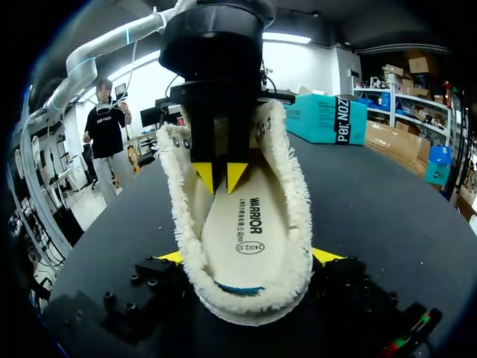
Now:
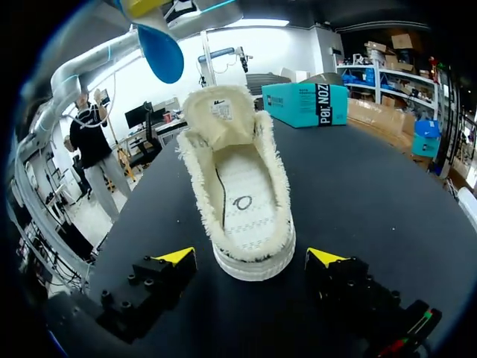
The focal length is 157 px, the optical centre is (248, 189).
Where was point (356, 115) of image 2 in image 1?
[372, 138]
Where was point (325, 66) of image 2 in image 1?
[342, 88]
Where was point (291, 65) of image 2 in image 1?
[308, 84]
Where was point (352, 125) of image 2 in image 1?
[369, 147]
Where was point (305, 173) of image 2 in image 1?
[321, 190]
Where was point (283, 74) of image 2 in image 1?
[300, 92]
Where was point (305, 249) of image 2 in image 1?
hidden
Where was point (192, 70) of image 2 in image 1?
hidden
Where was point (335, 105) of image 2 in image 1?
[353, 123]
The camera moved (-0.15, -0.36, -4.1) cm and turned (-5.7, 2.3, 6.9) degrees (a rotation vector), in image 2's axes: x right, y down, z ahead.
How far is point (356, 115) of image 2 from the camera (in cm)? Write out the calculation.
Same point in image 1: (372, 138)
Lens distortion: too large to triangulate
Estimated depth ≈ 67.5 cm
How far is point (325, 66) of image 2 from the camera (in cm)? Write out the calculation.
Same point in image 1: (342, 88)
Lens distortion: too large to triangulate
Estimated depth ≈ 248.9 cm
